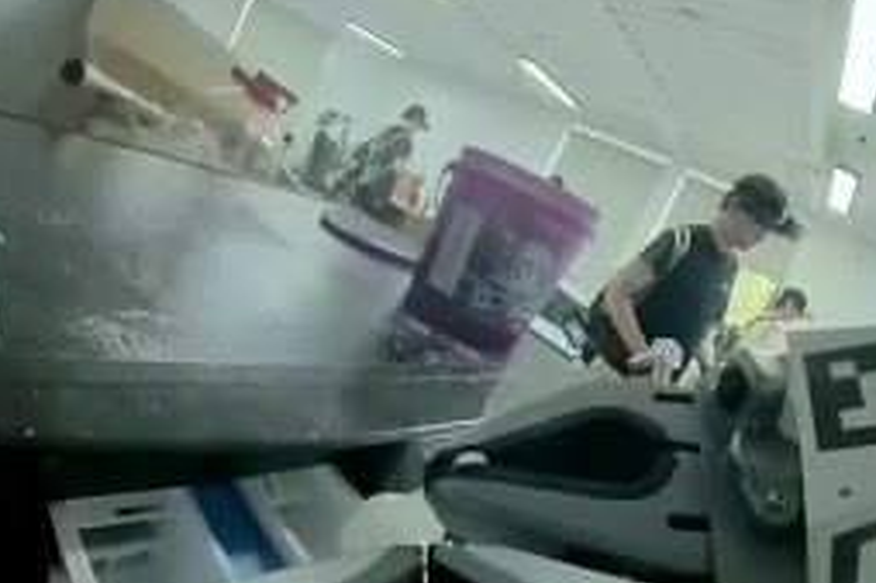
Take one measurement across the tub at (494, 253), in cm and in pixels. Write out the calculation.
Real size: about 12.6 cm
Edge pixels: (434, 232), (554, 285)
Apparent size = sqrt((554 - 434)^2 + (285 - 232)^2) = 131 px
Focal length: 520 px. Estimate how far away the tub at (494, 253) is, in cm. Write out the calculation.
Depth = focal length * real size / apparent size = 520 * 12.6 / 131 = 50.0 cm
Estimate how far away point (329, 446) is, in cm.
24.3
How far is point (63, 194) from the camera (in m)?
0.349
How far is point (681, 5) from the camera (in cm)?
293.0
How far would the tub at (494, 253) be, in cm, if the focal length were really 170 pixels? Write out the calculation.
Depth = focal length * real size / apparent size = 170 * 12.6 / 131 = 16.4 cm
